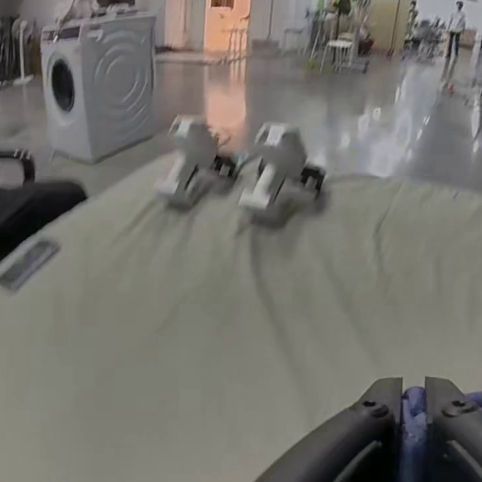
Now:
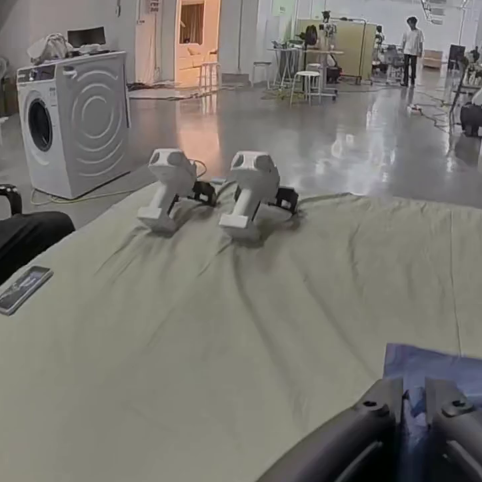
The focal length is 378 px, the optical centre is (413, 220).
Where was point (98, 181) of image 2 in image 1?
[120, 143]
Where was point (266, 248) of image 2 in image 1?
[287, 231]
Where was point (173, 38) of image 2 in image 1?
[204, 1]
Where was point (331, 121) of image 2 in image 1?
[359, 94]
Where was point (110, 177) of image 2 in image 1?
[132, 140]
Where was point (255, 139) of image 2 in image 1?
[282, 108]
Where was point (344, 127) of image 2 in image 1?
[372, 101]
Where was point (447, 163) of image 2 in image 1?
[474, 145]
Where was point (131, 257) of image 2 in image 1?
[144, 233]
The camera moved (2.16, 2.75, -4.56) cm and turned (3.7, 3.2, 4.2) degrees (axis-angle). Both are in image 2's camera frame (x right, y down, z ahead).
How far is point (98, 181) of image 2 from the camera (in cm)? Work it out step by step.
In image 1: (120, 143)
Lens distortion: too large to triangulate
Depth ≈ 184.1 cm
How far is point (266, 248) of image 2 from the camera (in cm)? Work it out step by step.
In image 1: (287, 231)
Lens distortion: too large to triangulate
Depth ≈ 73.5 cm
